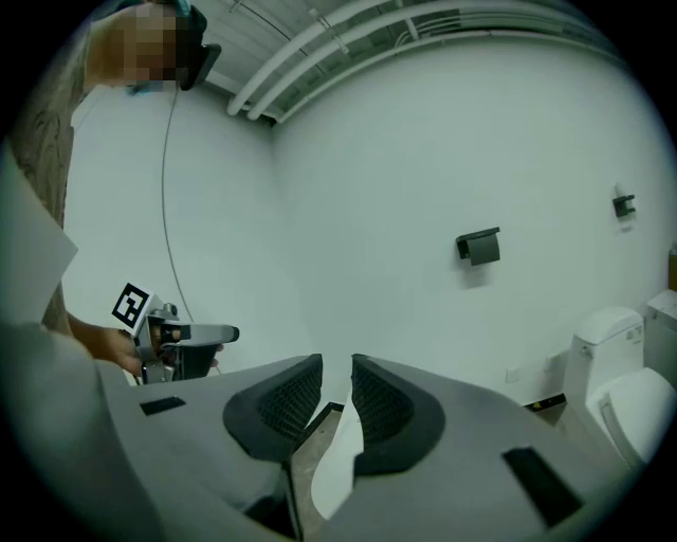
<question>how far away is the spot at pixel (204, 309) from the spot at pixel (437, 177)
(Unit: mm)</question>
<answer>Approximately 1294 millimeters.</answer>
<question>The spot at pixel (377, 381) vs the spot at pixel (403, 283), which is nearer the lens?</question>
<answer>That would be the spot at pixel (377, 381).</answer>
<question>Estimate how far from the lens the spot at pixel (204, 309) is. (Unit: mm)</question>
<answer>The depth is 616 millimeters.</answer>
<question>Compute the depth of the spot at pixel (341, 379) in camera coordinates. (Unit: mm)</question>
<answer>It's roughly 1005 millimeters from the lens.</answer>
